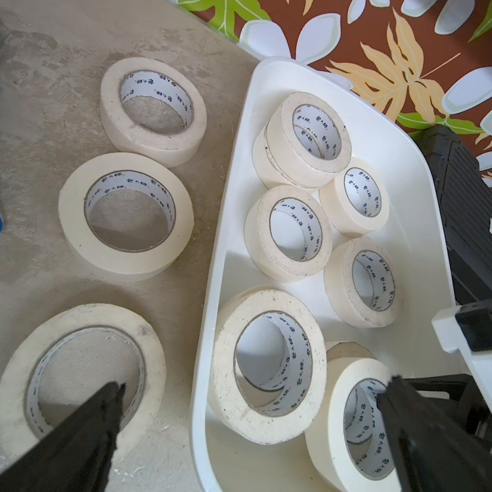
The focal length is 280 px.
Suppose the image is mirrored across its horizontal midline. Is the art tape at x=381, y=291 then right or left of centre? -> right
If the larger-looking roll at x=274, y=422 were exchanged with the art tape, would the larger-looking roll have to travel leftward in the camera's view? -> no
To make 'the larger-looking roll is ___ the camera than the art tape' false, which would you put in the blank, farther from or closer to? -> farther from
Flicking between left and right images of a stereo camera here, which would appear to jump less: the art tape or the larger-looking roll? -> the art tape
